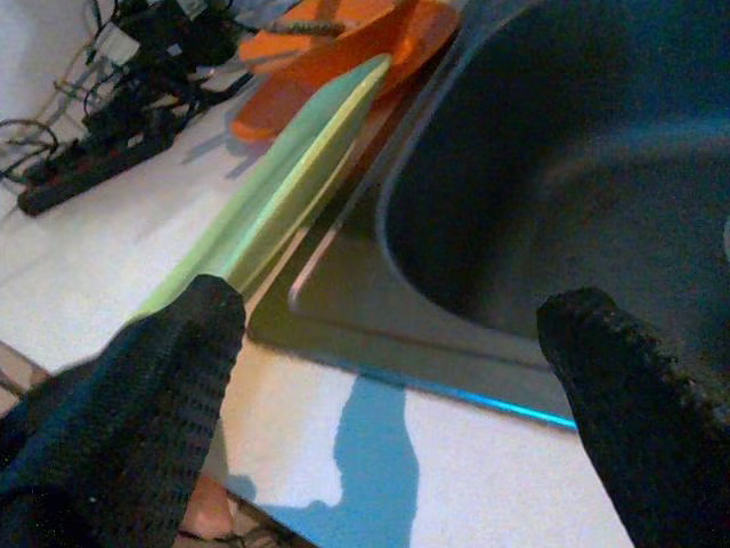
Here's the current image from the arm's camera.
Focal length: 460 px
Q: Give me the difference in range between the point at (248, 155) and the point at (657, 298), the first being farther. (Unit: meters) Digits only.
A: 0.086
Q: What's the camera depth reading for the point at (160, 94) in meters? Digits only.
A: 0.601
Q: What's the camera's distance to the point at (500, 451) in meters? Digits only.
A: 0.166
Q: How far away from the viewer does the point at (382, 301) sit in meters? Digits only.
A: 0.239
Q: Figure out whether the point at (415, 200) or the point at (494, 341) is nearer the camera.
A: point at (494, 341)
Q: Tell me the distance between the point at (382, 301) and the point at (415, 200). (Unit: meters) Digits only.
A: 0.114
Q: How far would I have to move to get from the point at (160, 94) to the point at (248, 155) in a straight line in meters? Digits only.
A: 0.259
